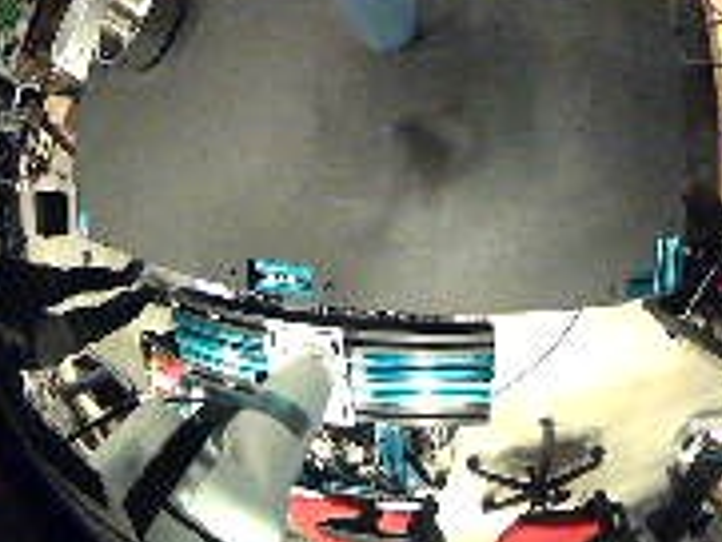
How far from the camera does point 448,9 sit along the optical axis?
274 mm

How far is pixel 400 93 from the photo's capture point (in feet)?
1.055

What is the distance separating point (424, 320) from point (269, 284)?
24.8cm

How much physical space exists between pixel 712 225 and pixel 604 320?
0.643 meters

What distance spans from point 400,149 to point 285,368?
0.369 m

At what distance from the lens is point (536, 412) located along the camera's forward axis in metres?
1.295

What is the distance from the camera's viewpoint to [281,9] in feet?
1.108

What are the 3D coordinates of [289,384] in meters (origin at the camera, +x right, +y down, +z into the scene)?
(-0.108, 0.162, 0.455)

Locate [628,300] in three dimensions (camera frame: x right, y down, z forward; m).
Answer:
(0.350, 0.073, 0.320)

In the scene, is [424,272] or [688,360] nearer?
[424,272]

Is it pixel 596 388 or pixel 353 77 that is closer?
pixel 353 77

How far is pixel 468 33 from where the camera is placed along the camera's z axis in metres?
0.276

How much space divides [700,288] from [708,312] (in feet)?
0.534

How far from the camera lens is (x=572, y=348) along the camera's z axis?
1.172 m

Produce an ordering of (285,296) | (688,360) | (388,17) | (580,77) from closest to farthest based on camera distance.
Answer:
(388,17) < (580,77) < (285,296) < (688,360)

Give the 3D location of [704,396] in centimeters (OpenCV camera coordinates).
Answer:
(182.6, 104.4, 106.2)

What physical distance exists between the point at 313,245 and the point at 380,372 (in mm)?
249

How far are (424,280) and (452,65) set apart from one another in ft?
0.881

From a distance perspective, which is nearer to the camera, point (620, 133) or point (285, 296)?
point (620, 133)

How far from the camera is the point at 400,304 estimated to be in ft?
1.277

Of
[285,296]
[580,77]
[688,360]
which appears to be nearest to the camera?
[580,77]

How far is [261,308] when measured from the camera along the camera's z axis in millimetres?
575

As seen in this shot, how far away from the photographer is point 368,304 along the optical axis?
15.74 inches
